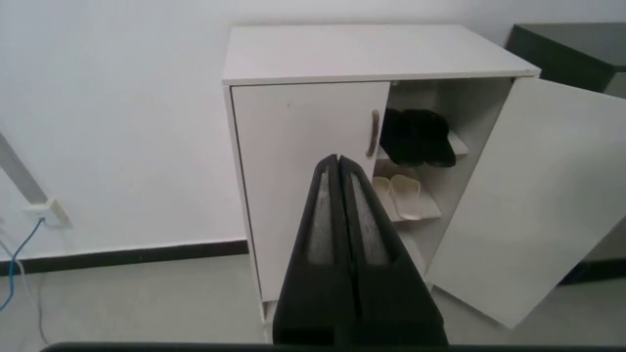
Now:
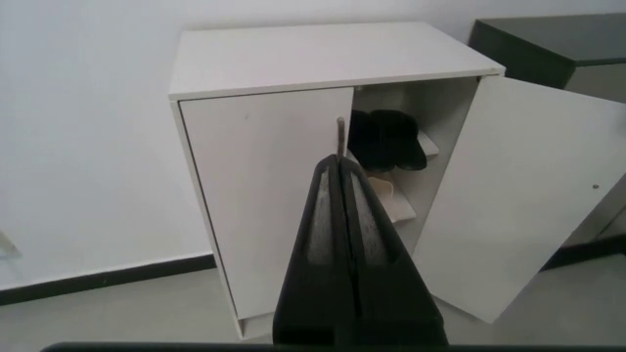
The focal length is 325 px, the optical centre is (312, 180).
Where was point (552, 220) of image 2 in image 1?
[581, 224]
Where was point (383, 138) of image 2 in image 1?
[414, 135]
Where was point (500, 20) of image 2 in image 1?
[539, 25]
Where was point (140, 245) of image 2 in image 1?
[175, 226]
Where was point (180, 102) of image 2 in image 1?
[232, 87]
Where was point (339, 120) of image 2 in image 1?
[374, 113]
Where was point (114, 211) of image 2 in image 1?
[156, 192]
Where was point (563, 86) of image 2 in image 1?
[602, 90]
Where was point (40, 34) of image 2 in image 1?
[109, 26]
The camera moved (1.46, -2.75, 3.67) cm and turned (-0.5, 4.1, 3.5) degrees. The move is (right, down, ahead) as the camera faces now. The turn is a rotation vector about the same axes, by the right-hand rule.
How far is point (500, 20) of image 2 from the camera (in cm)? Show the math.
In image 1: (539, 25)
Lens distortion: small
Without the rotation = (539, 25) rotated by (0.5, -4.1, -3.5) degrees = (498, 16)
Shift in y = 16 − 20 = -4 px, too small to triangulate
Depth by eye ≈ 76.9 cm
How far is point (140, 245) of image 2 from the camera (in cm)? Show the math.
In image 1: (175, 226)
Lens distortion: small
Without the rotation = (175, 226) rotated by (0.5, -4.1, -3.5) degrees = (150, 234)
Shift in y = 234 − 245 = -11 px
Pixels from centre = 234 − 180 = 54 px
Depth = (focal length × move down − pixels from centre × move ahead) ÷ shift = (325 × (-2.75) − 54 × 3.67) ÷ (-11) = (-893.75 − 198.18) ÷ (-11) = -1091.93 ÷ (-11) = 99.3 cm
